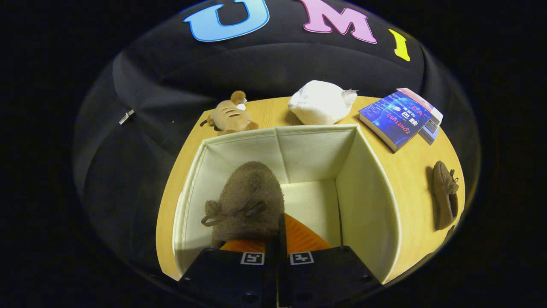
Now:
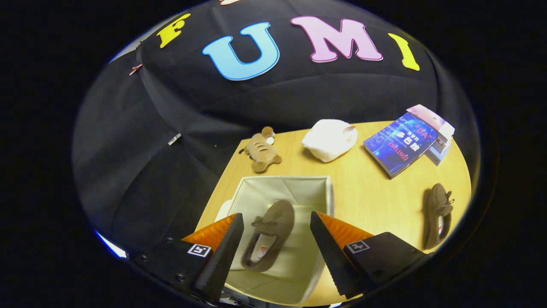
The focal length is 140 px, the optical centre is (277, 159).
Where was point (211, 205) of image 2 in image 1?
[169, 192]
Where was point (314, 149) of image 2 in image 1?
[307, 111]
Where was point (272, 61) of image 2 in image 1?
[259, 24]
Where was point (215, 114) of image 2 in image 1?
[176, 82]
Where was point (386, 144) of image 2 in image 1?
[385, 115]
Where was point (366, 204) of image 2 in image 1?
hidden
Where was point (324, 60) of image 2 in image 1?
[317, 30]
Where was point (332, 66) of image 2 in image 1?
[324, 38]
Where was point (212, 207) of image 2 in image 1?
[170, 195]
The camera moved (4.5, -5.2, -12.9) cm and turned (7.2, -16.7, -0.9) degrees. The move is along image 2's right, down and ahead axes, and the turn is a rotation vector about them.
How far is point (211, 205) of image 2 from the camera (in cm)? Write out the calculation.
In image 1: (169, 192)
Lens distortion: too large to triangulate
Estimated depth ~ 49.6 cm
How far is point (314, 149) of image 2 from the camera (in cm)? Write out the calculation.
In image 1: (307, 111)
Lens distortion: too large to triangulate
Estimated depth ~ 41.2 cm
